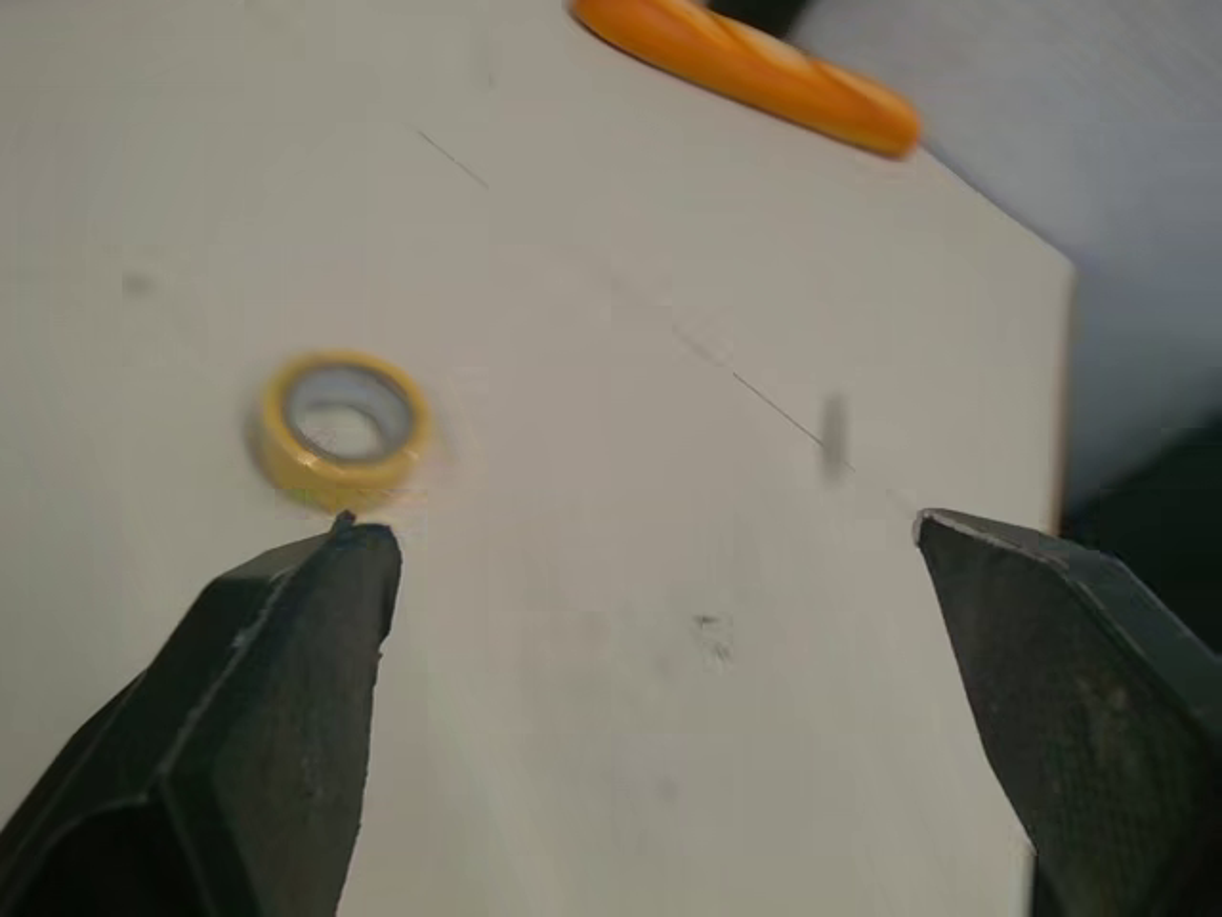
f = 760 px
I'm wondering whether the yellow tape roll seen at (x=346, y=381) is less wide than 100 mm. yes
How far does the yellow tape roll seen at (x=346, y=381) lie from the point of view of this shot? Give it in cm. about 22.1 cm
